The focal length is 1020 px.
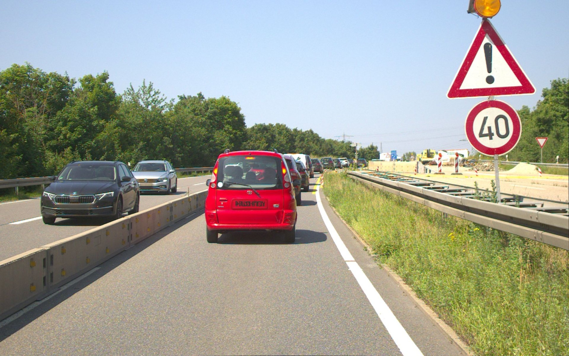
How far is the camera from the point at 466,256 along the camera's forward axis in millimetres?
12556

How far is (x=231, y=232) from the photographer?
1832 centimetres

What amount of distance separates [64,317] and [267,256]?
20.5 ft

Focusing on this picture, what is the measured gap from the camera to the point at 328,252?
54.0ft

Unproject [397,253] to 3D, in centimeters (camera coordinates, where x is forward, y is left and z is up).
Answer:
(1557, -176, -120)

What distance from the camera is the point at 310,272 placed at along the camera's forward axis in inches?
536

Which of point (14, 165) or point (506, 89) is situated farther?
point (14, 165)

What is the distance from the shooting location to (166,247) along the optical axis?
17.4 meters

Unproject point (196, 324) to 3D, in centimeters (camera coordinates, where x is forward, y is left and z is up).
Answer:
(937, 79, -137)

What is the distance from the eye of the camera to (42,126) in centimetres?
6428

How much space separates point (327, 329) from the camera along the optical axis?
9088 millimetres

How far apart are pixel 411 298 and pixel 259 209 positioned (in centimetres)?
685

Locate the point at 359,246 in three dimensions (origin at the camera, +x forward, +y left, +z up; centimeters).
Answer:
(1761, -134, -125)

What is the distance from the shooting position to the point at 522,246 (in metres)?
10.7

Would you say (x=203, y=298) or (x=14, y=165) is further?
(x=14, y=165)

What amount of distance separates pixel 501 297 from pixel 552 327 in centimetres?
167

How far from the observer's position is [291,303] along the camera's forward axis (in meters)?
11.0

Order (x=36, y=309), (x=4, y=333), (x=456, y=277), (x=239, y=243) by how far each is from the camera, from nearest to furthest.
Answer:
(x=4, y=333), (x=36, y=309), (x=456, y=277), (x=239, y=243)

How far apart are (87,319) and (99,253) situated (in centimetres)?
419

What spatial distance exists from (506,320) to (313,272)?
591 cm

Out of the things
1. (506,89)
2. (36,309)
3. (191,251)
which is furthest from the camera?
(191,251)

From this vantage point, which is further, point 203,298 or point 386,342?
point 203,298

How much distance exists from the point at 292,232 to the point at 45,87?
5285 cm
